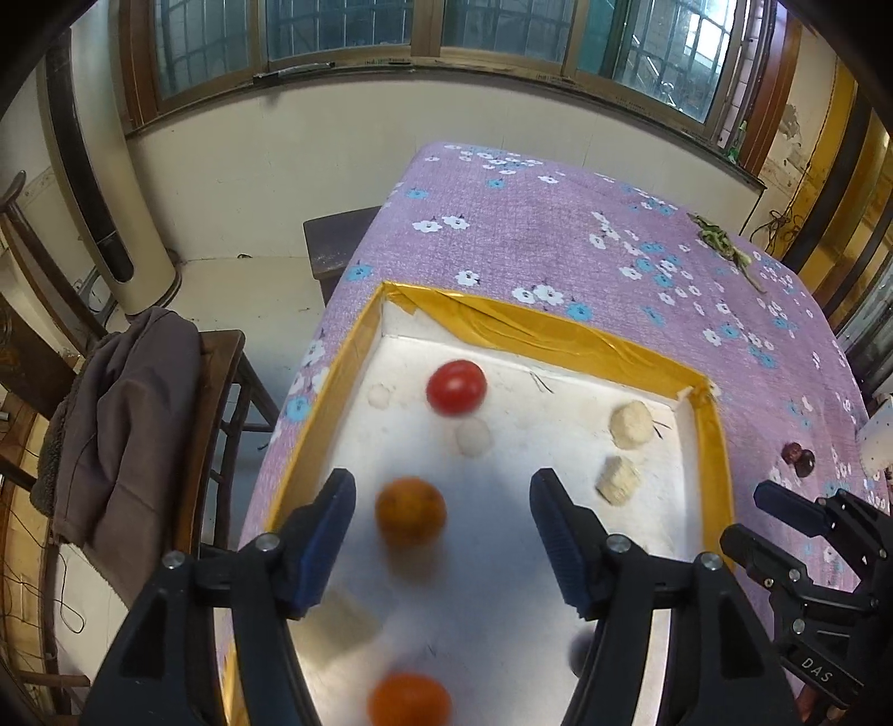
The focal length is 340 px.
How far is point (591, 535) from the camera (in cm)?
7.7
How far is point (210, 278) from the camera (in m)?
1.329
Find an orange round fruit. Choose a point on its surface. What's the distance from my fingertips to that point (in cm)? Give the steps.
Where the fingertips would meet: at (440, 474), depth ≈ 13.1 cm
Orange round fruit: at (411, 507), depth ≈ 13.6 cm
Ahead = object depth - fingertip depth = 13.6 - 13.1 = 0.5 cm
Right of the fingertips ≈ -1.2 cm
Down from the fingertips ≈ 1.6 cm
Straight-line distance = sqrt(ahead^2 + right^2 + down^2) = sqrt(0.5^2 + (-1.2)^2 + 1.6^2) = 2.1 cm
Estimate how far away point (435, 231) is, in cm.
29.5
